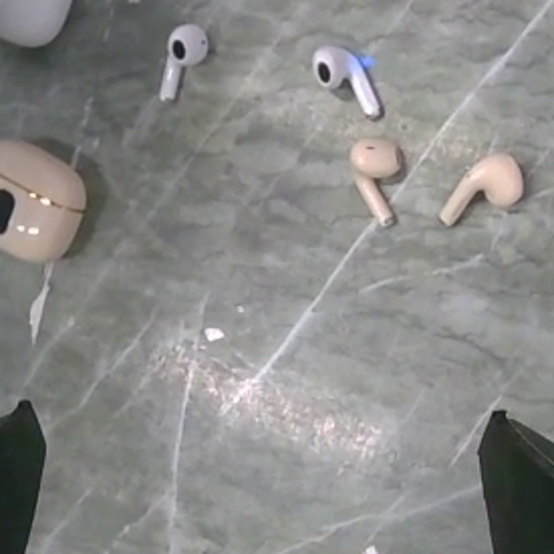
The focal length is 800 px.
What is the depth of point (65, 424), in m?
0.35
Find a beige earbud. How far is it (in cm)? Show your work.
Pixel: (498, 176)
Edges: (452, 196), (521, 174)
Apparent span = √((521 - 452)² + (196 - 174)²) = 72 px
True span ≈ 2.4 cm
Distance = focal length × true span / apparent span = 800 × 2.4 / 72 = 26.7 cm
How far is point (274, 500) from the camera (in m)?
0.32
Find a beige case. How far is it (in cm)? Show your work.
Pixel: (27, 198)
Edges: (1, 248), (48, 154)
Apparent span = √((48 - 1)² + (248 - 154)²) = 105 px
True span ≈ 4.3 cm
Distance = focal length × true span / apparent span = 800 × 4.3 / 105 = 32.8 cm
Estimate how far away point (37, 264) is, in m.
0.35
